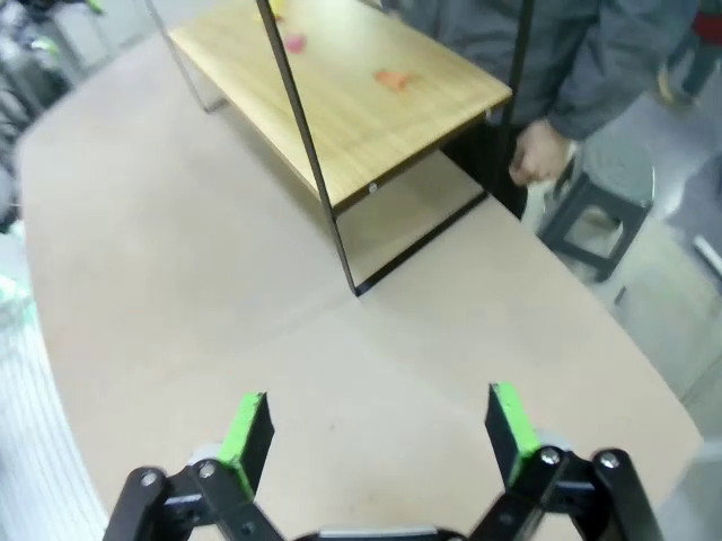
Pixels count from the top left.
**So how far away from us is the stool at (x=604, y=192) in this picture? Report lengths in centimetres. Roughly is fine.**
The camera is separated from the stool at (x=604, y=192) by 96 centimetres.

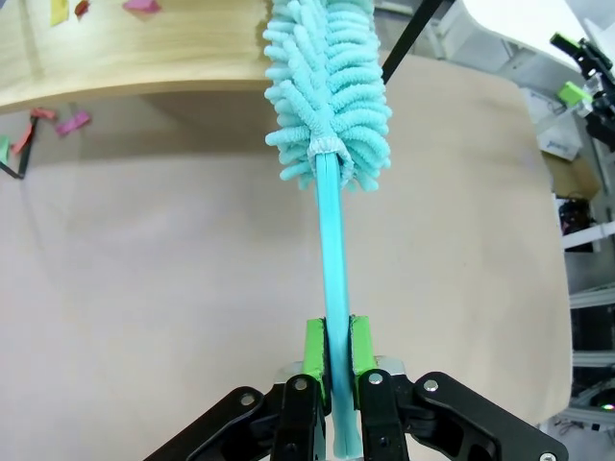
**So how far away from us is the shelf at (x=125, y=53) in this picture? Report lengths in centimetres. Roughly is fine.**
The camera is separated from the shelf at (x=125, y=53) by 22 centimetres.

